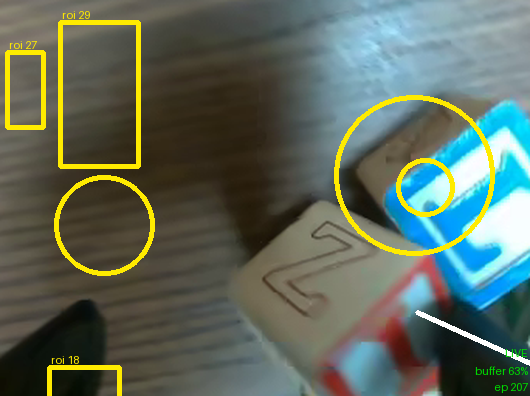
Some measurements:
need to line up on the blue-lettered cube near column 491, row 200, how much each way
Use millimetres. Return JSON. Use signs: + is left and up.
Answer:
{"left_mm": -42, "up_mm": 24}
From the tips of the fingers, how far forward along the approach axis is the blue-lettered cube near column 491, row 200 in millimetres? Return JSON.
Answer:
{"answer_mm": 7}
